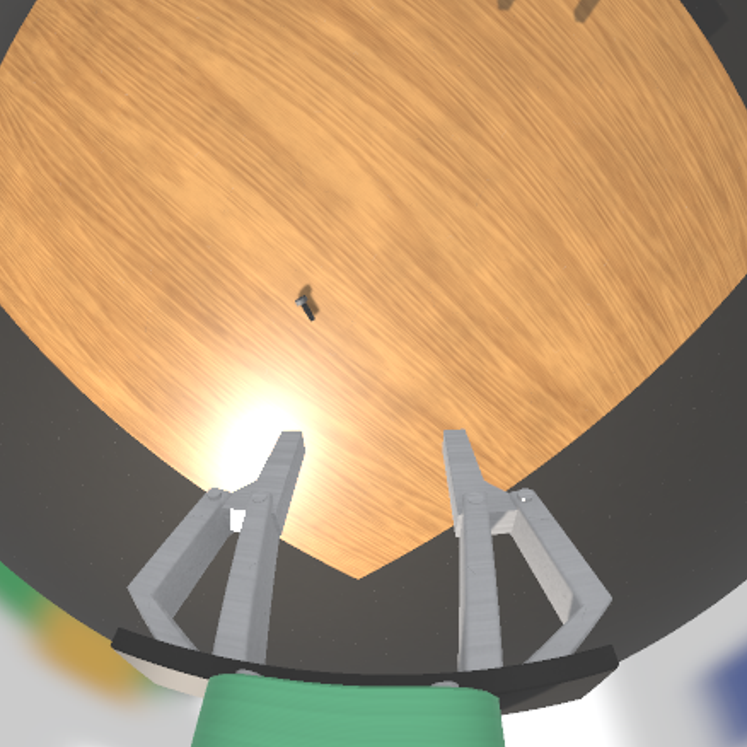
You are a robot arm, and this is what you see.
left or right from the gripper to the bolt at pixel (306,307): Left.
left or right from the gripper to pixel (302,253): Left.
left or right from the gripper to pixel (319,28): Left.
